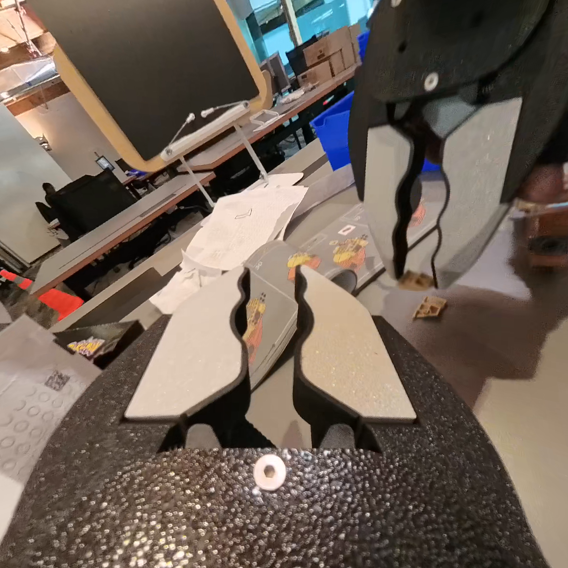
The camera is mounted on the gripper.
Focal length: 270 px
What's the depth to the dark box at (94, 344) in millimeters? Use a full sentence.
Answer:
By my estimate, the dark box at (94, 344) is 239 millimetres from the camera.
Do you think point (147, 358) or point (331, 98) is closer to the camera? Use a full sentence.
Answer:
In the comparison between point (147, 358) and point (331, 98), the closer to the camera is point (147, 358).
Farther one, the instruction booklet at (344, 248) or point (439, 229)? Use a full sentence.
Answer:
Of the instruction booklet at (344, 248) and point (439, 229), the one sitting further away is the instruction booklet at (344, 248).
